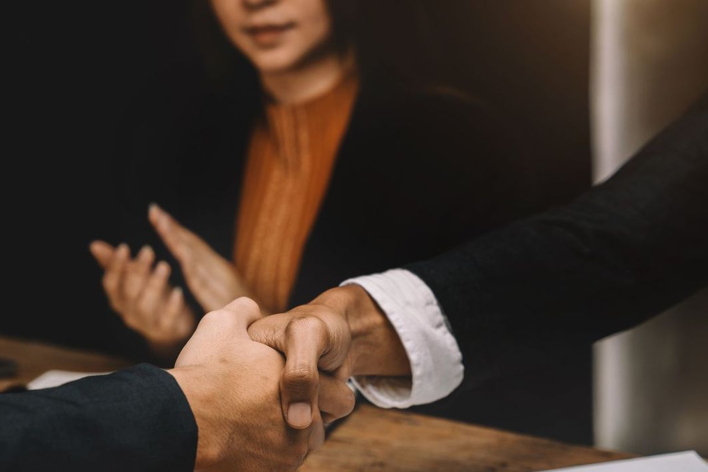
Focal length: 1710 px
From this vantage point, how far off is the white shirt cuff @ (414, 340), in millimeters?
Approximately 1300 mm.
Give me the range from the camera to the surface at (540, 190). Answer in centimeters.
Approximately 151.2 cm.
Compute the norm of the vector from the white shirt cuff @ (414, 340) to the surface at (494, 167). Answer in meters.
Approximately 0.291 m.
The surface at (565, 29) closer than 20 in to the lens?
No.
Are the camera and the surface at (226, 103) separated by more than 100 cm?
Yes.
